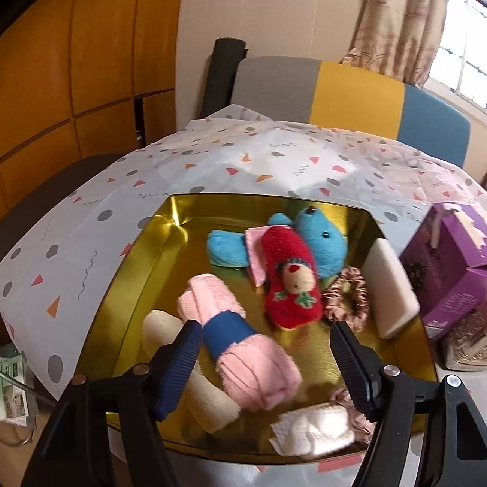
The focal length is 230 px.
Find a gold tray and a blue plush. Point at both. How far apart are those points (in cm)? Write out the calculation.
Gold tray: at (132, 270), depth ≈ 21.1 cm
Blue plush: at (319, 240), depth ≈ 22.9 cm
Offset in the image plane ≈ 19.6 cm
Depth offset = 22.9 − 21.1 = 1.8 cm
Straight-line distance = √(offset in the image plane² + depth offset²) = √(19.6² + 1.8²) = 19.7 cm
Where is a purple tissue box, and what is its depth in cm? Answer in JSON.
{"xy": [458, 270], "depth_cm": 14.8}
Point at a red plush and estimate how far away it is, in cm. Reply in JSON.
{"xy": [293, 281], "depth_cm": 19.1}
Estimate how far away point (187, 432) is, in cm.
13.9
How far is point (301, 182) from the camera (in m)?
0.432
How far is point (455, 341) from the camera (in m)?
0.181
